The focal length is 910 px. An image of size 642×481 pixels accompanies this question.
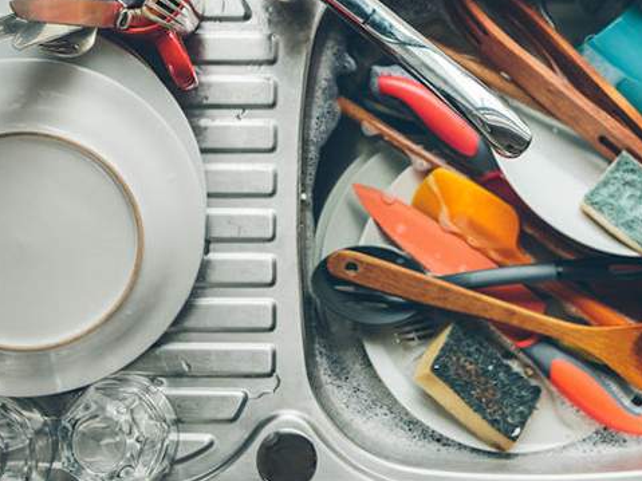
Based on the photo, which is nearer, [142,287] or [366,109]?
[142,287]

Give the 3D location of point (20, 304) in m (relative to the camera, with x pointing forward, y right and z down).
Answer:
(0.57, -0.19, 0.04)

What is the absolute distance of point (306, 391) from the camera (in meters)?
0.65

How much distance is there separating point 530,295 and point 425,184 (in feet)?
0.39

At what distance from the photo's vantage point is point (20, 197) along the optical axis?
562 mm

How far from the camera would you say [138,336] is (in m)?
0.58

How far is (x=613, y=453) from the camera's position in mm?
709

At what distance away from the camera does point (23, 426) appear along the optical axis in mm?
610

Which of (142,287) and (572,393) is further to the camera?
(572,393)

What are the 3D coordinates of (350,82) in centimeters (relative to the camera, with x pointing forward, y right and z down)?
(70, 2, -12)

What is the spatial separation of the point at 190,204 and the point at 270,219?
0.28 ft

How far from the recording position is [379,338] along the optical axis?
0.71 meters

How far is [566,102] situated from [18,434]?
453 millimetres

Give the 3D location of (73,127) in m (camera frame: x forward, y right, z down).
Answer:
(0.55, -0.15, -0.07)

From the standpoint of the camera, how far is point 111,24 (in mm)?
505

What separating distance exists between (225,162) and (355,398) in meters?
0.22

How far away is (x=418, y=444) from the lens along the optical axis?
711mm

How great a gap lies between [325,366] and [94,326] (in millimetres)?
212

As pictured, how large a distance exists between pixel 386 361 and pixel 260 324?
118mm

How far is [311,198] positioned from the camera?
27.6 inches
